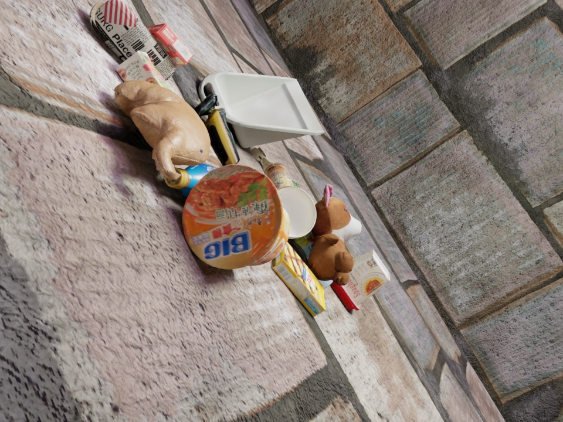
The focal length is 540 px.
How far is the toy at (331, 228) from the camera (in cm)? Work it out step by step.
Opposite edges: (332, 186), (320, 280)
Actual span ≈ 20.8 cm
Apparent span = √((332 − 320)² + (280 − 186)²) = 95 px
Distance = focal length × actual span ÷ apparent span = 540 × 20.8 ÷ 95 = 118.2 cm
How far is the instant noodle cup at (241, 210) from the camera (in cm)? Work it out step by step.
Opposite edges: (182, 218), (288, 218)
Actual span ≈ 15.9 cm
Apparent span = 288 − 182 = 106 px
Distance = focal length × actual span ÷ apparent span = 540 × 15.9 ÷ 106 = 81.0 cm
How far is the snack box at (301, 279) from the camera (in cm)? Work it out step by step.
Opposite edges: (279, 254), (324, 310)
Actual span ≈ 14.4 cm
Apparent span = √((324 − 279)² + (310 − 254)²) = 72 px
Distance = focal length × actual span ÷ apparent span = 540 × 14.4 ÷ 72 = 108.0 cm
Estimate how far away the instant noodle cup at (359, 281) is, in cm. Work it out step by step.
Opposite edges: (340, 300), (382, 261)
Actual span ≈ 14.3 cm
Apparent span = √((382 − 340)² + (300 − 261)²) = 57 px
Distance = focal length × actual span ÷ apparent span = 540 × 14.3 ÷ 57 = 135.5 cm
